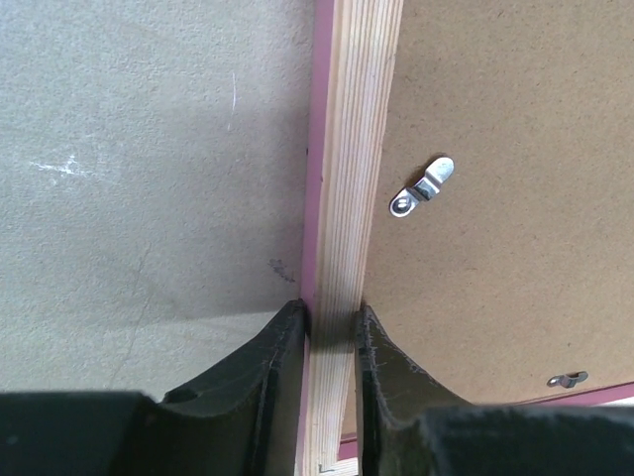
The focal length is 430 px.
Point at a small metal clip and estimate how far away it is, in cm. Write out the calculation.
Pixel: (415, 193)
Edges: (394, 216), (452, 162)
Span in pixels = √((452 − 394)² + (216 − 162)²) = 79 px
True span ≈ 2.5 cm
Distance from the camera = focal length × true span / span in pixels = 430 × 2.5 / 79 = 13.6 cm
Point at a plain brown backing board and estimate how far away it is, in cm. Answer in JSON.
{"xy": [576, 263], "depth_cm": 18.0}
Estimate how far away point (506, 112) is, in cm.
13.2
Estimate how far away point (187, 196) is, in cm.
12.0
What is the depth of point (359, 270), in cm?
13.3
